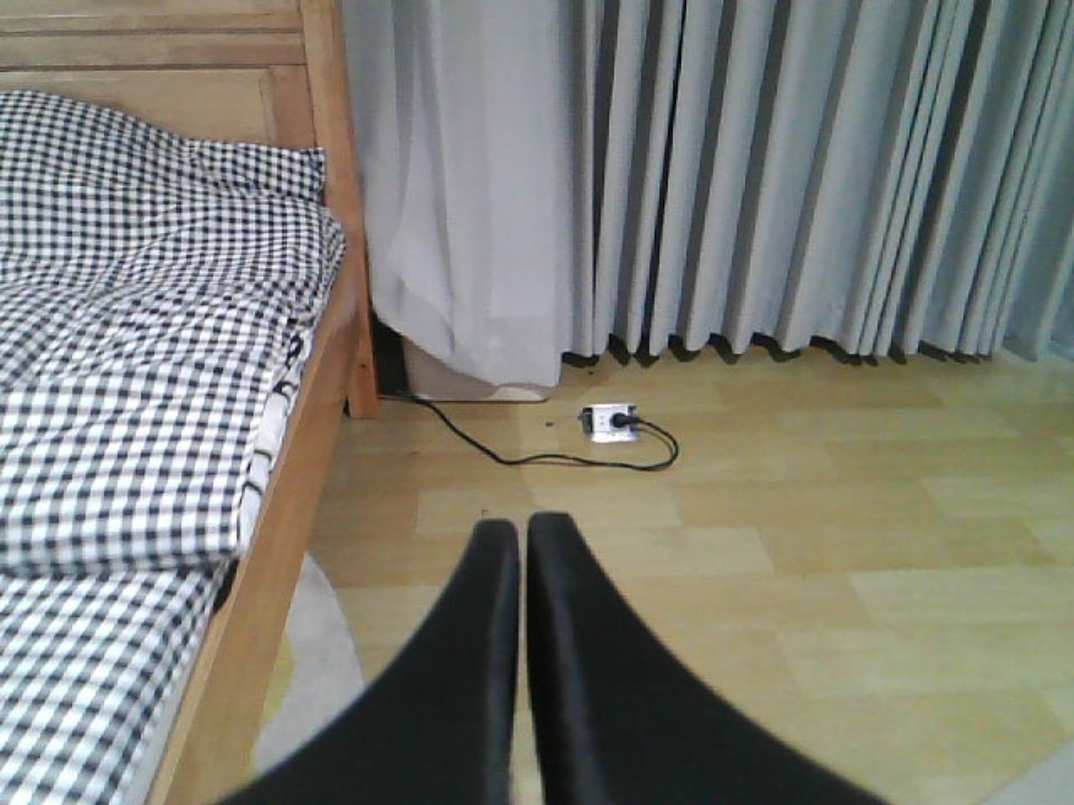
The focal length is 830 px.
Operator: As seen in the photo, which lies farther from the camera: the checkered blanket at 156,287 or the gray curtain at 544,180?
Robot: The gray curtain.
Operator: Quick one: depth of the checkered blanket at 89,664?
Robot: Approximately 66.1 cm.
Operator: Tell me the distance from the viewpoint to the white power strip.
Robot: Approximately 179.9 cm.
